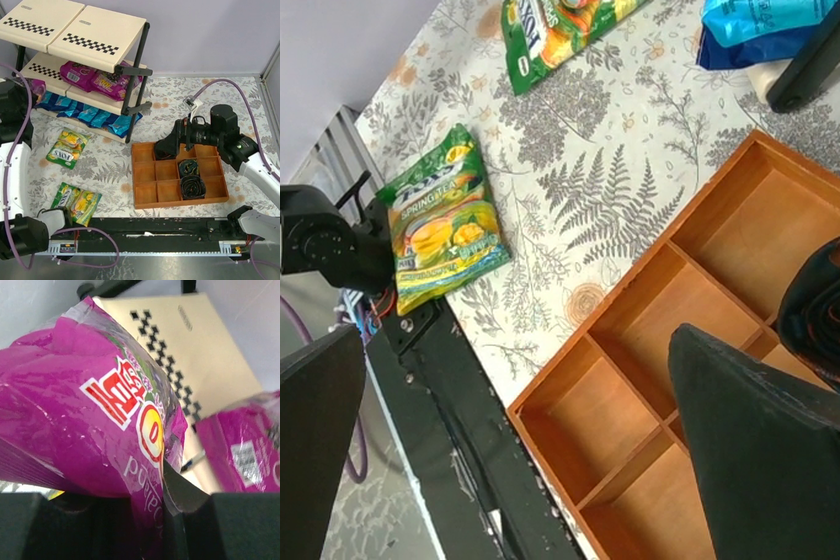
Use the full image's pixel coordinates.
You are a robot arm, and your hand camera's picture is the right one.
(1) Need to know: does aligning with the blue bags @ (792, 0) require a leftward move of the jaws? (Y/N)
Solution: N
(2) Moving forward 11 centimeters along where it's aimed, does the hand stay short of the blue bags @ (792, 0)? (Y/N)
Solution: Y
